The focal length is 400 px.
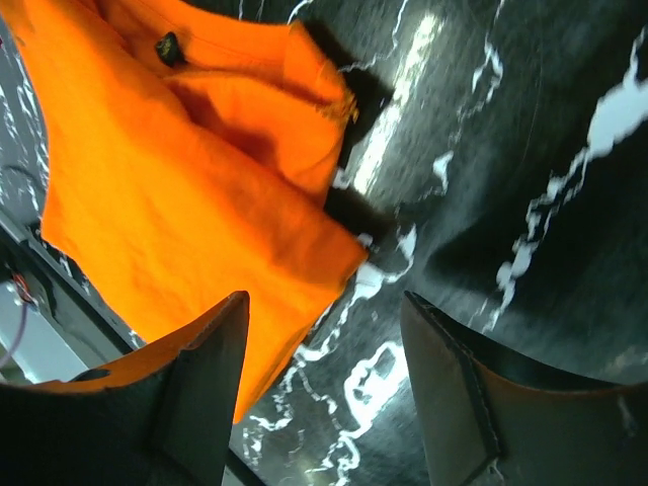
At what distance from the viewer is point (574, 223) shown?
119mm

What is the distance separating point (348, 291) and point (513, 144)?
0.096 m

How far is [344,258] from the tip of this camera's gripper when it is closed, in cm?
1.9

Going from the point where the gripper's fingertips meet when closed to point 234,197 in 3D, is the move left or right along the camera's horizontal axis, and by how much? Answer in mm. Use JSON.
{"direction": "left", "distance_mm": 35}

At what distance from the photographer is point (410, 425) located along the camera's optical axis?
199mm

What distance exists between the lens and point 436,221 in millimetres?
145

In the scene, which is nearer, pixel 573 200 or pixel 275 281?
pixel 573 200

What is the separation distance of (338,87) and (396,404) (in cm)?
15.2

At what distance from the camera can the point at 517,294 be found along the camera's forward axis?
0.454 ft

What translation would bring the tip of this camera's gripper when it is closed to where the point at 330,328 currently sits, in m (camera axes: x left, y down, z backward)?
(-0.003, 0.022, -0.055)

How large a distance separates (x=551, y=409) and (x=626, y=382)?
10.8cm

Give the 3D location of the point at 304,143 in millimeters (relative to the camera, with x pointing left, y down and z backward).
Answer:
(9, -39, -149)

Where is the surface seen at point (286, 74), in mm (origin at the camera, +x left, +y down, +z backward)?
(15, -63, -143)

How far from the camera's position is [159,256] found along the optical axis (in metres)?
0.222

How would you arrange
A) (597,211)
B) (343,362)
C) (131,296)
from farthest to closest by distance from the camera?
(131,296) → (343,362) → (597,211)

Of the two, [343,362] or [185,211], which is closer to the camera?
[185,211]

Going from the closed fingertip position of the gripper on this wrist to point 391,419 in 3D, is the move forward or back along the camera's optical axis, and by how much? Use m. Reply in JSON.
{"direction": "forward", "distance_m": 0.057}

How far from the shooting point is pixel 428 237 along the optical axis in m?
0.150

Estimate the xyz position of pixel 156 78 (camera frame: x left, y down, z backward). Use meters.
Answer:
(0.073, -0.072, -0.168)

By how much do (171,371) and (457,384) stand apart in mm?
59

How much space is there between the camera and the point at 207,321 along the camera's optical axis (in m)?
0.110

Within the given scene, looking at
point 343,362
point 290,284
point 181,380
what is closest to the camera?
point 181,380

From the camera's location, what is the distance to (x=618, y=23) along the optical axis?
0.096 meters

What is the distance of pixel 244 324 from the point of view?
0.140 meters

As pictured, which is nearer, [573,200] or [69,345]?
[573,200]

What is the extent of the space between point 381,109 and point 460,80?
0.096ft
